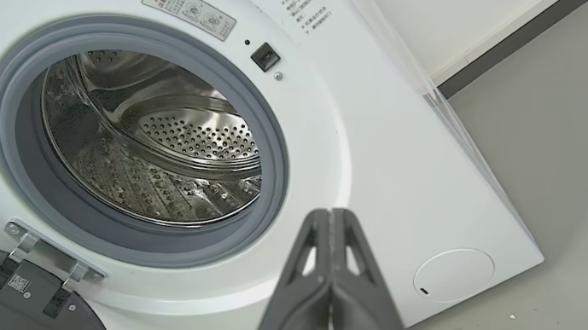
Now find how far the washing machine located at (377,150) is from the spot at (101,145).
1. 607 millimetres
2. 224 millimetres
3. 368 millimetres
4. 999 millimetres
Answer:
1
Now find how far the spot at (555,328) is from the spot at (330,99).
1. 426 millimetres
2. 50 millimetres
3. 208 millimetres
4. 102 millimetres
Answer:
1
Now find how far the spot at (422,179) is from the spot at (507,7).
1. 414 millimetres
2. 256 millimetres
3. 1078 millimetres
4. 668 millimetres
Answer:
4
